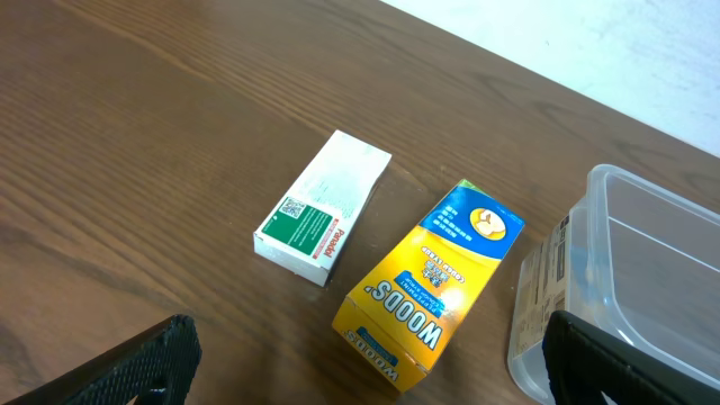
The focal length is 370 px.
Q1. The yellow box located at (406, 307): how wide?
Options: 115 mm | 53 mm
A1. 53 mm

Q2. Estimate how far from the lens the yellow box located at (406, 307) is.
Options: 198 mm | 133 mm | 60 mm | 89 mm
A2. 198 mm

